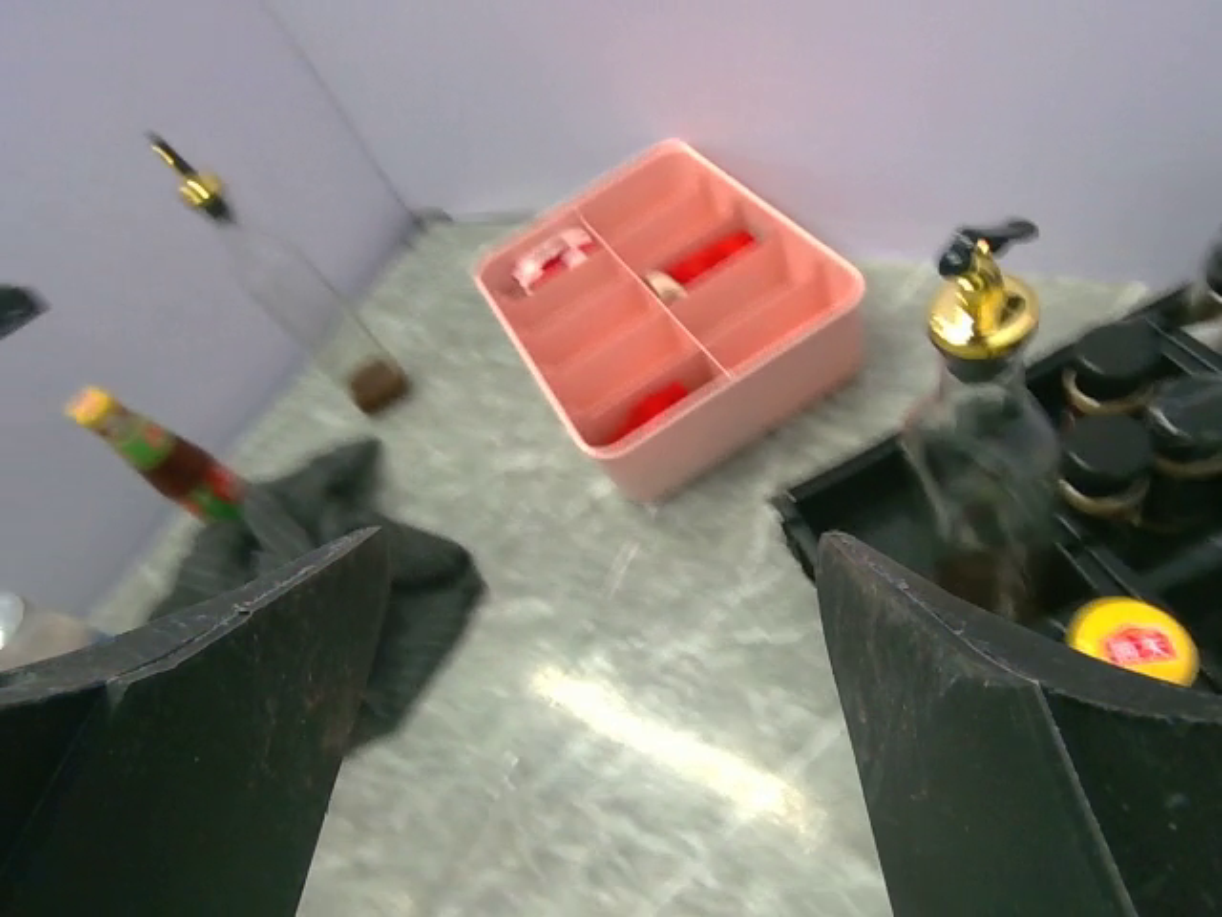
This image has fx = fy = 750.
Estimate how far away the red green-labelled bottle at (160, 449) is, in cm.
63.2
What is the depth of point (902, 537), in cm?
49.6
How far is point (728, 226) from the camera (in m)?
0.656
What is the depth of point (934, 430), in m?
0.301
